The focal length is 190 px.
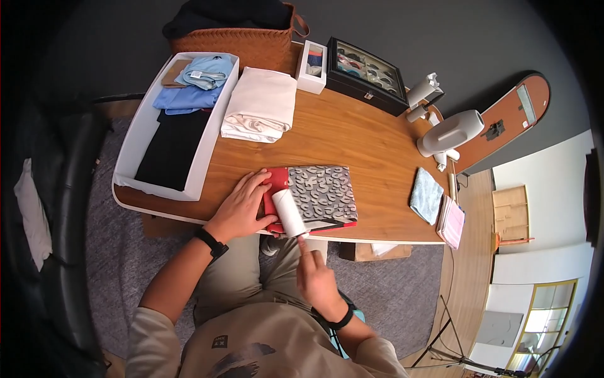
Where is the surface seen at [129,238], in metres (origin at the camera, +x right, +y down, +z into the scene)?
(-1.147, 0.266, 0.856)

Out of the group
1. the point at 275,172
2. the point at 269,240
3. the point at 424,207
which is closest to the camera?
the point at 275,172

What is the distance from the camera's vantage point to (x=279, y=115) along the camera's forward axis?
0.432 meters

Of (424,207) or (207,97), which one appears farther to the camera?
(424,207)

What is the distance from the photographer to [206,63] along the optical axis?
1.151ft

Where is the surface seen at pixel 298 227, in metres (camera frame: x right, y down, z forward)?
(-0.012, 0.063, 0.413)

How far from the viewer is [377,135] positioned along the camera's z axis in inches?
24.58

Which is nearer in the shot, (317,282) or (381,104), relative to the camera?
(317,282)

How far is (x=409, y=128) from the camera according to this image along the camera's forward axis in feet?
2.307

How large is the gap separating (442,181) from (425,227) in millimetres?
277

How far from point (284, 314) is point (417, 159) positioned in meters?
0.724

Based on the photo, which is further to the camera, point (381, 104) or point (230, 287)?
point (381, 104)

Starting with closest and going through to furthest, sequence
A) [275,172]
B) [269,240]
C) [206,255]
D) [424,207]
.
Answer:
[206,255], [275,172], [424,207], [269,240]

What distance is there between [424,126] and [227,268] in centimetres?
99.5

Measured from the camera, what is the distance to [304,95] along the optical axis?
1.807ft

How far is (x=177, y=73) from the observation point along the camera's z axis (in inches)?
13.96

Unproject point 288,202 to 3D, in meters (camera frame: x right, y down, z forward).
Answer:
(-0.034, 0.009, 0.418)

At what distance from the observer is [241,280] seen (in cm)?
51.0

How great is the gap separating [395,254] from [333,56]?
1224mm

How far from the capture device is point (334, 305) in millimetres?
367

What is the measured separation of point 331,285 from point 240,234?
221 millimetres

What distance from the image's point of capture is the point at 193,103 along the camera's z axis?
0.356m

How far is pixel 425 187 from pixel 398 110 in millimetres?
318
